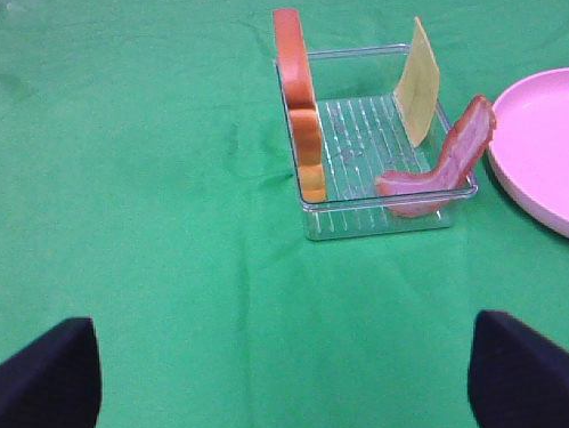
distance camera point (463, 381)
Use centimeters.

37 centimeters

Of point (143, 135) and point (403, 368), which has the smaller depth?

point (403, 368)

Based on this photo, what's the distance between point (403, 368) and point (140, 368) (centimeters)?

17 centimeters

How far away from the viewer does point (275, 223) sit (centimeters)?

46 centimeters

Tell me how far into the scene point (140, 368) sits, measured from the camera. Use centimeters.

38 centimeters

